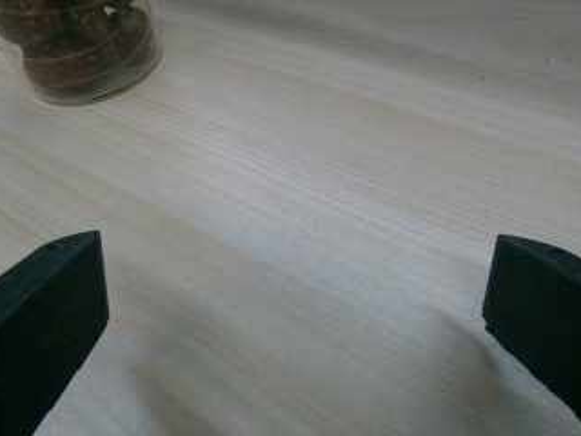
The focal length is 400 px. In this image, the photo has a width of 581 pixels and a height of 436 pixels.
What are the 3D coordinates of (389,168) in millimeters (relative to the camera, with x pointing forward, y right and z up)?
(137, 33, 17)

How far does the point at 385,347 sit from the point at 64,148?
0.136 m

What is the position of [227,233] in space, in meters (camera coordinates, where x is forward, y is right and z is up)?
(0.124, -0.020, -0.005)

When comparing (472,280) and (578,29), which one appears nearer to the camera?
(472,280)

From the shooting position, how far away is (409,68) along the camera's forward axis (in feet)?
0.545

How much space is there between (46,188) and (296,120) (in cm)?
9.6

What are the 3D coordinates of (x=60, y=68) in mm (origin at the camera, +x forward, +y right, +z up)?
(147, -90, 59)

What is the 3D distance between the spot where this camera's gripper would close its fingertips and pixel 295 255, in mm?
8

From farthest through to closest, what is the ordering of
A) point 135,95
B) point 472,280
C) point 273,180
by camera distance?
point 135,95 → point 273,180 → point 472,280

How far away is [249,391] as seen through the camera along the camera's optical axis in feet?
0.320

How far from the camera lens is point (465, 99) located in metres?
0.155

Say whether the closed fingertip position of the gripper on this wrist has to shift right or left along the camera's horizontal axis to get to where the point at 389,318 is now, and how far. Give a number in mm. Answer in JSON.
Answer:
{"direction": "right", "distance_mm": 26}

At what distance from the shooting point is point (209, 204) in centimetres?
13.0

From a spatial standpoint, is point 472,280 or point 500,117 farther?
point 500,117

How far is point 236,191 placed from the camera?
0.133 metres

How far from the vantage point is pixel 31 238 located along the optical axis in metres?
0.125

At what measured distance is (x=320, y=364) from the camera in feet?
0.332

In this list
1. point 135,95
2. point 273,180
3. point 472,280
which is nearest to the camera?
point 472,280

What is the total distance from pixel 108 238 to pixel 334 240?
73mm

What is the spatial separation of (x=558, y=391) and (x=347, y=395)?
0.043 m

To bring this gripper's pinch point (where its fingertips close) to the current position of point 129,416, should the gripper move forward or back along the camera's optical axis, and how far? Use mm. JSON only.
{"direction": "back", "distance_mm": 18}

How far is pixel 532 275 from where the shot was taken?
7.7 cm

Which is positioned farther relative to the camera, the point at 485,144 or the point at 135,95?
the point at 135,95

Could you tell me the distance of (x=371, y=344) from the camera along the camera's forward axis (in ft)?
0.340

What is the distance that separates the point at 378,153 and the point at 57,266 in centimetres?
10.8

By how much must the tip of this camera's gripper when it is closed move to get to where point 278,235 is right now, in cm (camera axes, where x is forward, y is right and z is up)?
(1.0, -0.4, 0.1)

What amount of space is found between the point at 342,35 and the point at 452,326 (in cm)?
13.6
